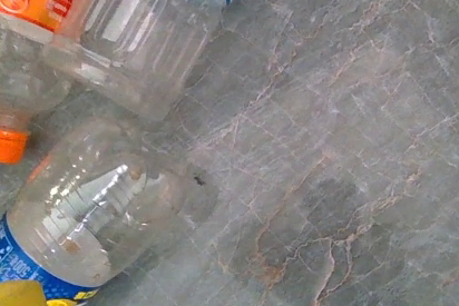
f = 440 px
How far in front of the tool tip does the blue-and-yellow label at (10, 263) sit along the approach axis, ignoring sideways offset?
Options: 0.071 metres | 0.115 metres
0.071 metres
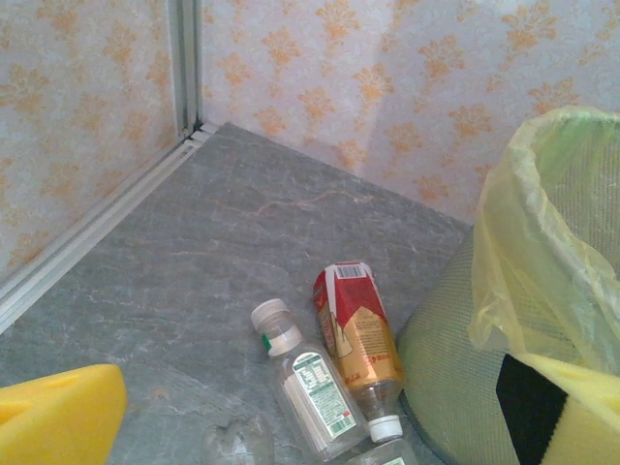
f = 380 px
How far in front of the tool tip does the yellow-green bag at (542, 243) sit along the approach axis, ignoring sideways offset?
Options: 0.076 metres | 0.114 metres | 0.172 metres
0.114 metres
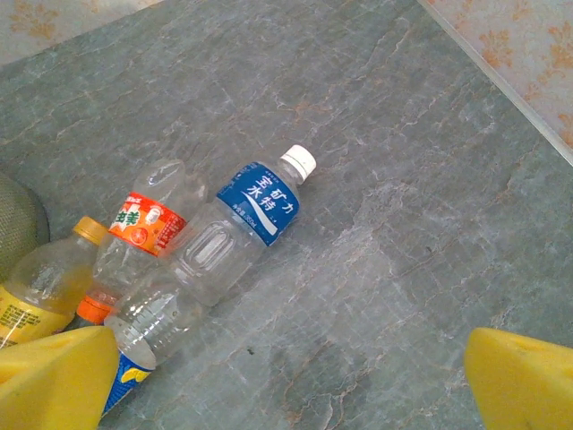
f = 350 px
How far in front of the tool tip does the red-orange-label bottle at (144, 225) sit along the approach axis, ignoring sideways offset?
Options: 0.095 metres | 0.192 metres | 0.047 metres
0.192 metres
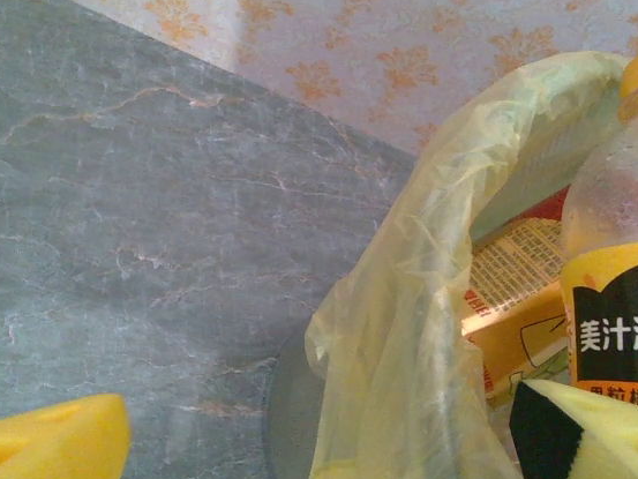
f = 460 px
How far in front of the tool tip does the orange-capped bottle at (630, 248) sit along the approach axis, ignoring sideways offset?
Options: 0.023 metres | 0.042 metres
0.042 metres
